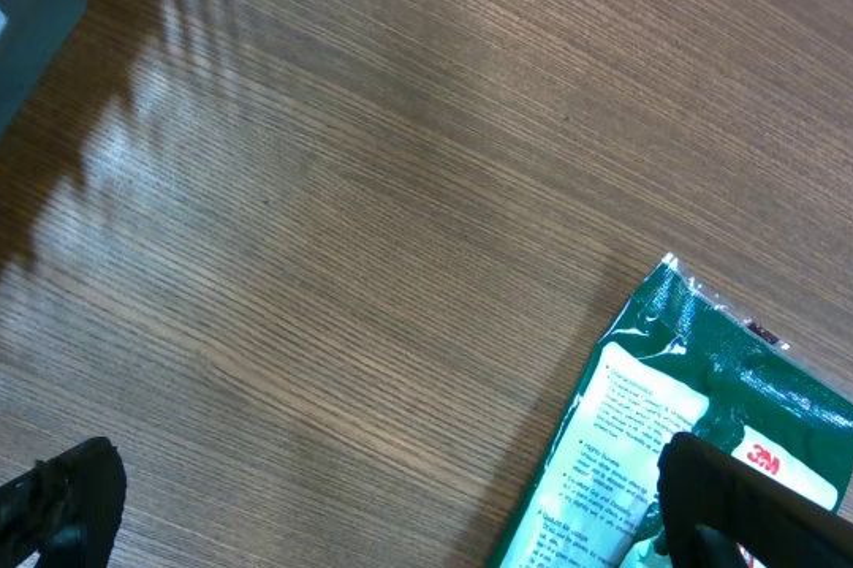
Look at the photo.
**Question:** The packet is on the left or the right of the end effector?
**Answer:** right

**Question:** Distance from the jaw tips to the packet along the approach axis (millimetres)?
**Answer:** 114

